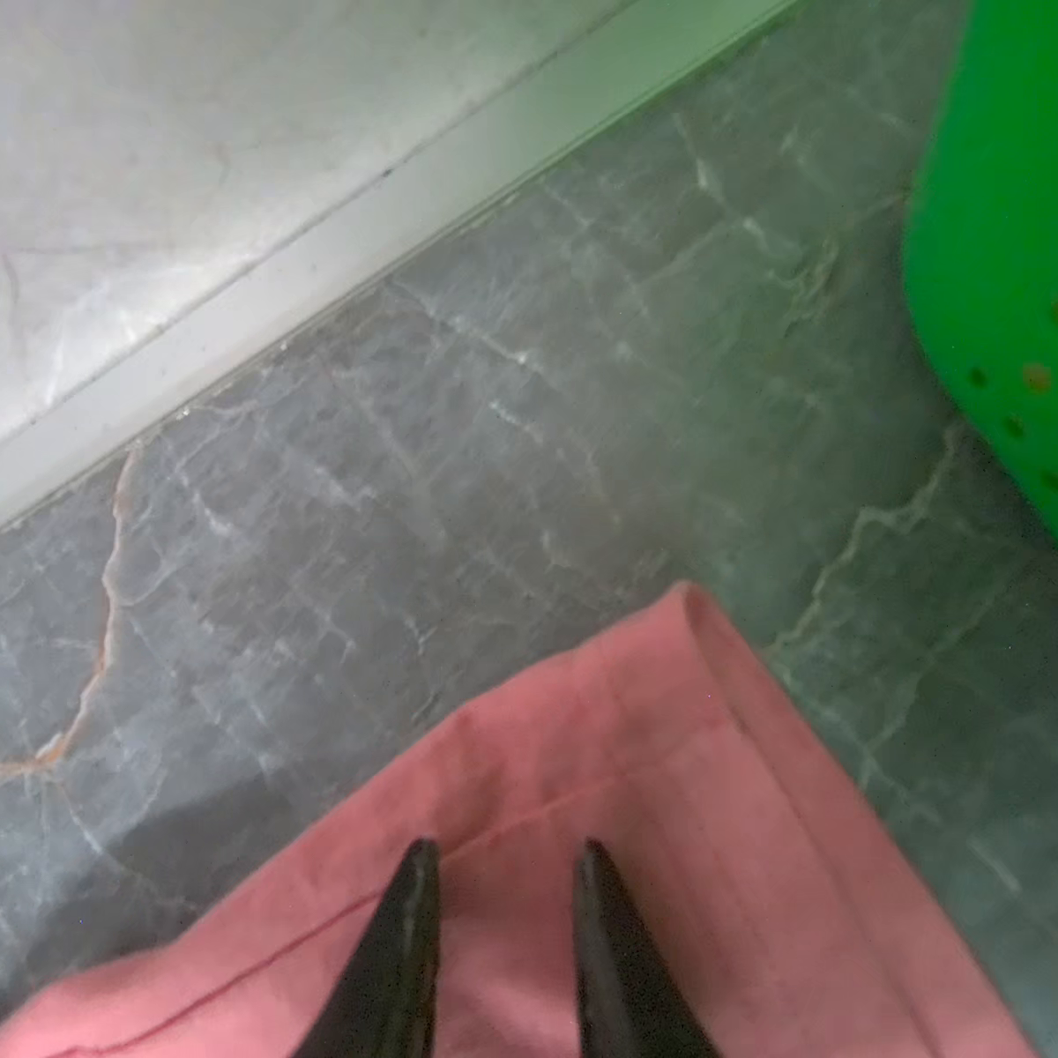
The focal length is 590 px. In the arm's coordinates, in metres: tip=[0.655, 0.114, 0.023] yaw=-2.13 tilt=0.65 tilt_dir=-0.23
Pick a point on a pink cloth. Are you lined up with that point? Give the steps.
Pink cloth: at (645, 743)
Spot straight below the gripper: (507, 858)
Offset right in the picture ≈ 0.023 m
Offset up in the picture ≈ 0.018 m
Picture right, in the arm's axes = (cos(yaw), sin(yaw)) = (cos(-2.13), sin(-2.13)) = (-0.531, -0.848)
Picture up, in the arm's axes = (-sin(yaw), cos(yaw)) = (0.848, -0.531)
Move = offset right · picture right + offset up · picture up = 0.023 · (-0.531, -0.848) + 0.018 · (0.848, -0.531) = (0.003, -0.029) m
New position = tip + move = (0.655, 0.114) + (0.003, -0.029) = (0.658, 0.085) m
Distance to move = √(0.003² + (-0.029)²) = 0.029 m
Lined up (within 0.02 m)? 0.029 ≥ 0.02, so no
